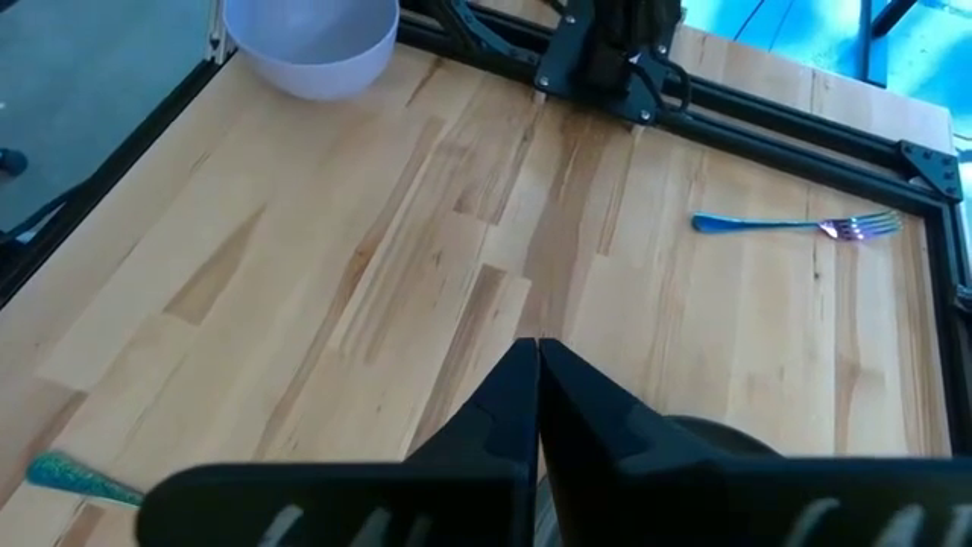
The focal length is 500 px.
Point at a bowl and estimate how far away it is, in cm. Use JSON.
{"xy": [315, 44], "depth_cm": 47.8}
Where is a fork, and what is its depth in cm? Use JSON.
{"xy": [852, 228], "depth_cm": 49.2}
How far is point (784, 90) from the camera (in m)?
0.571
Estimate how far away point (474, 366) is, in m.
0.383
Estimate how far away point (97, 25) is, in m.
1.056
